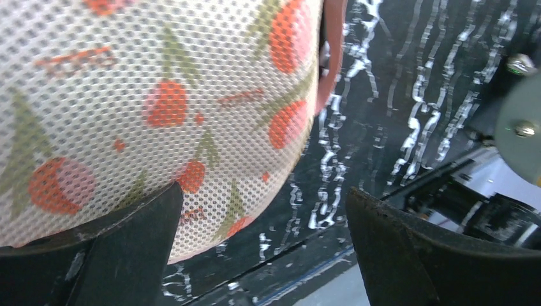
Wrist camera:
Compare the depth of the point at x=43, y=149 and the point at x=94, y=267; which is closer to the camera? point at x=94, y=267
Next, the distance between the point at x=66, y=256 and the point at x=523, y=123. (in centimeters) 53
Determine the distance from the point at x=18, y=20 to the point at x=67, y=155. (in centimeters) 4
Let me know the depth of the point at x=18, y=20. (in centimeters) 8
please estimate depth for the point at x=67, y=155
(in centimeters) 10
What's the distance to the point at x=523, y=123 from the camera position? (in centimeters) 39
